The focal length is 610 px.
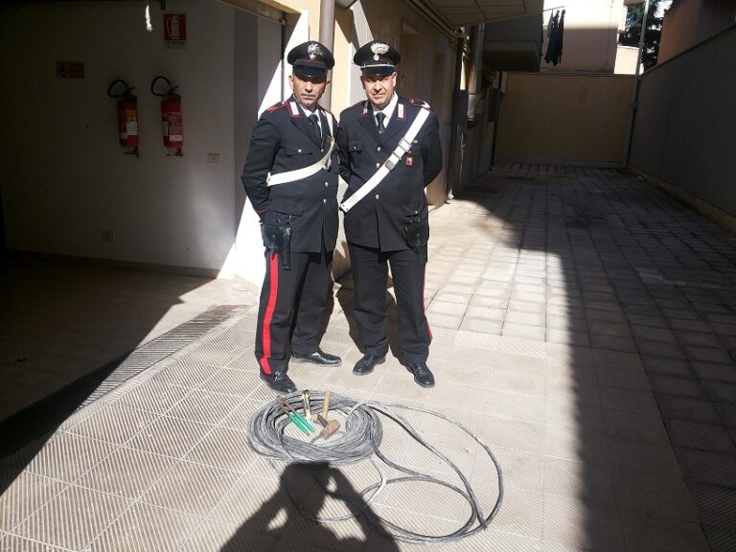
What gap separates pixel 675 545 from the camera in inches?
91.4

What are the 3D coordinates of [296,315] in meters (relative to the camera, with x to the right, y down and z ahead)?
(-0.44, 0.24, 3.76)

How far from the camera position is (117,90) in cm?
539

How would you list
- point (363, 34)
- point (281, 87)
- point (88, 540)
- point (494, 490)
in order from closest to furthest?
point (88, 540) → point (494, 490) → point (281, 87) → point (363, 34)

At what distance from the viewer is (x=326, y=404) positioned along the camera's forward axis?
3.12 m

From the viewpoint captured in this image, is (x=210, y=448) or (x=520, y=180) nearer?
(x=210, y=448)

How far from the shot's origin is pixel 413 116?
335cm

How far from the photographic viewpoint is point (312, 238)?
3377 millimetres

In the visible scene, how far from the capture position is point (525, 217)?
10.1 metres

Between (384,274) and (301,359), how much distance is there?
2.52 ft

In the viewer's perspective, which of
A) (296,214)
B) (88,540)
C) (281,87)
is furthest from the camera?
(281,87)

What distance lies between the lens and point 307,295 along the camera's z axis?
366 cm

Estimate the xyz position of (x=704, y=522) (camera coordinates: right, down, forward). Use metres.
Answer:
(1.35, 0.99, 2.46)

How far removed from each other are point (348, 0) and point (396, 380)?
9.76 feet

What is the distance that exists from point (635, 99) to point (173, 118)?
18.8 meters

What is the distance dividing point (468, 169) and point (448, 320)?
10084mm

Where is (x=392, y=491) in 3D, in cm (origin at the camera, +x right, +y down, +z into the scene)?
(10, 91, 259)

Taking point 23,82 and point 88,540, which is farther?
point 23,82

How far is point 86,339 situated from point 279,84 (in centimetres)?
225

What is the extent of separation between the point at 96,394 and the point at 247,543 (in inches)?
61.0

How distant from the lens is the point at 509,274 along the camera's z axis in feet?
20.6

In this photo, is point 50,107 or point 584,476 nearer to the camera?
point 584,476

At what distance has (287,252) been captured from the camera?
10.9ft
